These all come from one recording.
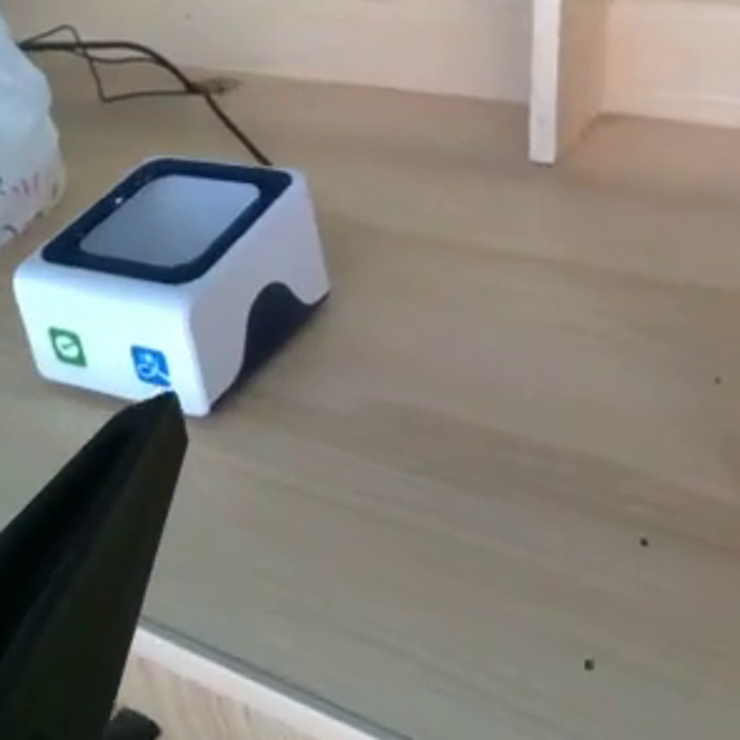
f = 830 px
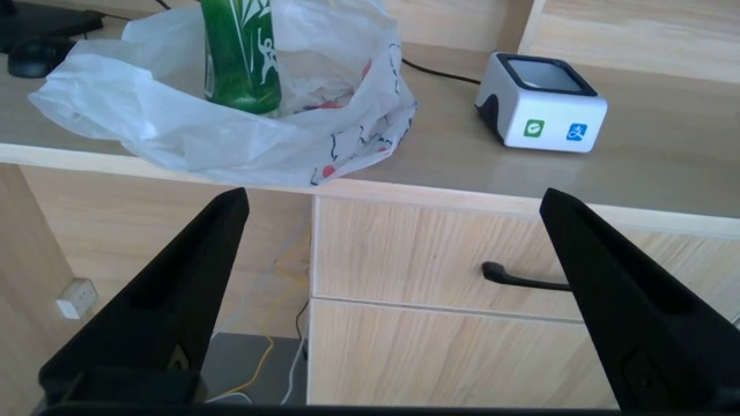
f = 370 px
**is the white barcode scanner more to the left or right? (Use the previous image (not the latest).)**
left

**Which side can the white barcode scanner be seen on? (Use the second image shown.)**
right

